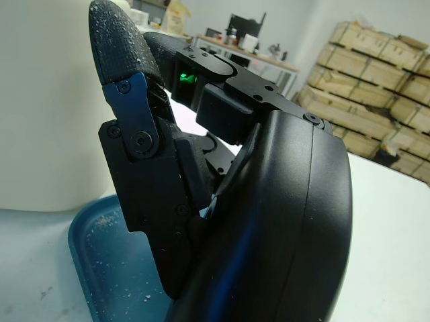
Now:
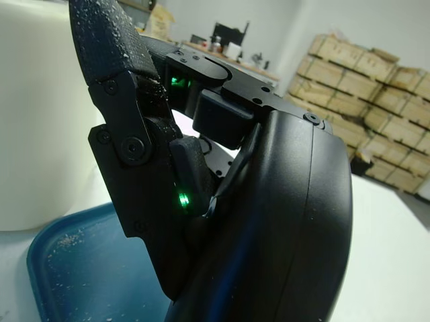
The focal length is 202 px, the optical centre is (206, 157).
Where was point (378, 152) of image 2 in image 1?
[405, 145]
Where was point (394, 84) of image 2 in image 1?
[422, 72]
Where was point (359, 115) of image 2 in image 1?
[385, 105]
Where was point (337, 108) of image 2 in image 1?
[361, 99]
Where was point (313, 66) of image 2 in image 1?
[334, 55]
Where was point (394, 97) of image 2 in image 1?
[423, 87]
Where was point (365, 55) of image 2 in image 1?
[391, 42]
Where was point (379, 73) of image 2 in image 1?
[406, 61]
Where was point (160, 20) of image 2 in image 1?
[177, 14]
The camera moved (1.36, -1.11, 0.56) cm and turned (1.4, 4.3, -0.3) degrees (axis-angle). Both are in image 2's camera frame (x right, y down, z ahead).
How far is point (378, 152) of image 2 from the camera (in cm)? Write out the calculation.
Match in image 1: (405, 145)
Lens distortion: small
Corrected for the turn = (405, 145) rotated by (-1.4, -4.3, 0.3) degrees = (377, 152)
Shift in x = 377 − 378 = -1 px, too small to triangulate
Estimated depth ≈ 278.1 cm
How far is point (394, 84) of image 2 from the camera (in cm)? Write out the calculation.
Match in image 1: (422, 72)
Lens distortion: too large to triangulate
Estimated depth ≈ 263.4 cm
